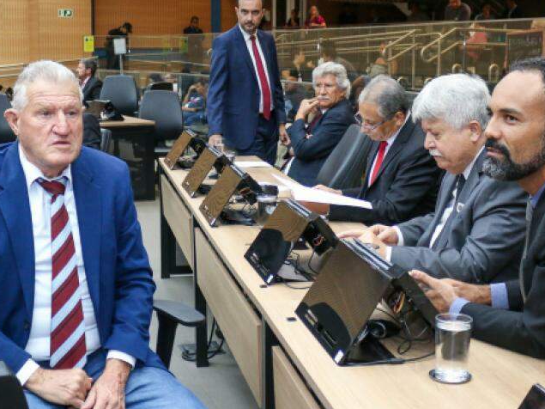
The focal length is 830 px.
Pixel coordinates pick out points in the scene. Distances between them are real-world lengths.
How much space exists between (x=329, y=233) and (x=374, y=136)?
4.28 feet

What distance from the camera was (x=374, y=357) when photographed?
190 centimetres

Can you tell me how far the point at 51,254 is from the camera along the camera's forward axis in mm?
2291

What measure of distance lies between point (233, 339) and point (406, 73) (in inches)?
217

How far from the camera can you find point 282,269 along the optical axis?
2.65 m

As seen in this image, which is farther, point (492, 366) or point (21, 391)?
point (492, 366)

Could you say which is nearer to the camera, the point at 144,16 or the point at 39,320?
the point at 39,320

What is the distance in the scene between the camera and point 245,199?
11.2 ft

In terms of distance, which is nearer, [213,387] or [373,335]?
[373,335]

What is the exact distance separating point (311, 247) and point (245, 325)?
0.32m

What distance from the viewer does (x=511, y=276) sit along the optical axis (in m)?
2.37

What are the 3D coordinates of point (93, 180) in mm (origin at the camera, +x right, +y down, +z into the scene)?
(-519, -69, 2377)

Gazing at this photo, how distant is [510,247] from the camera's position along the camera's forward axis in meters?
2.34

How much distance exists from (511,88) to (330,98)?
284 cm

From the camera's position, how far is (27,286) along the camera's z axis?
223cm

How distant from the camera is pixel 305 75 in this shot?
9.01m

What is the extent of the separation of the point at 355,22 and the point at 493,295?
61.7ft

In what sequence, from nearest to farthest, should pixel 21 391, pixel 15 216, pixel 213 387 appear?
pixel 21 391
pixel 15 216
pixel 213 387

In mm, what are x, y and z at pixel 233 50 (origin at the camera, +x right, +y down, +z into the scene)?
(-253, -1004, 5365)

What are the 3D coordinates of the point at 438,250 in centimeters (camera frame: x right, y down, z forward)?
(53, 15, 269)

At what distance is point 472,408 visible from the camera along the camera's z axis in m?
1.64

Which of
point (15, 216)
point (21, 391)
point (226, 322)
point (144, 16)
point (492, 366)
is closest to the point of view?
point (21, 391)

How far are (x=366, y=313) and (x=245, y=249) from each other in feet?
3.82
